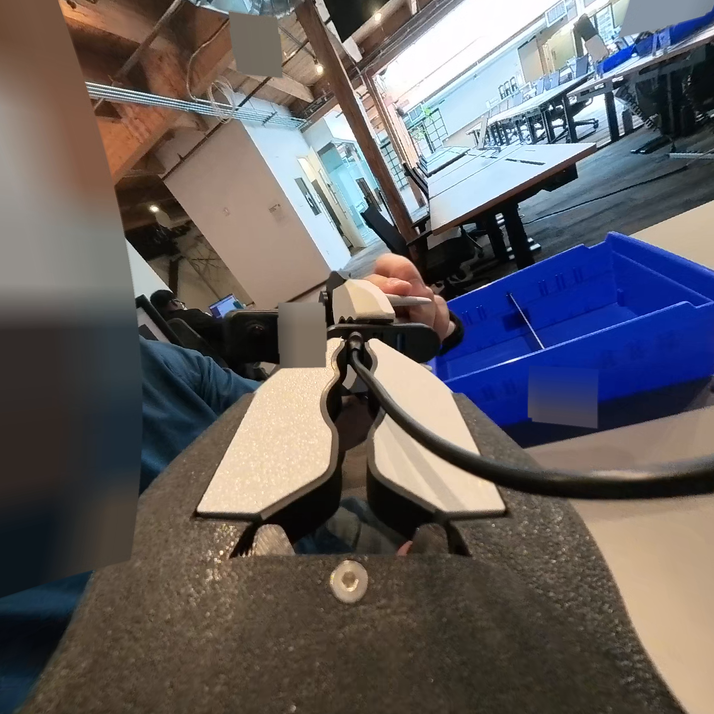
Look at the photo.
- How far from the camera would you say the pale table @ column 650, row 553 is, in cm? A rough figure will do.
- About 23 centimetres
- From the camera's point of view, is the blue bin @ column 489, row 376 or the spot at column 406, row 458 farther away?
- The blue bin @ column 489, row 376
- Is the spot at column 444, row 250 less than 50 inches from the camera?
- Nope
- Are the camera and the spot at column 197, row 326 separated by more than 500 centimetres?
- Nope
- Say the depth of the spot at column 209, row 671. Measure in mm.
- About 40 millimetres
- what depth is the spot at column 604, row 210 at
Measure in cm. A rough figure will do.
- About 255 centimetres
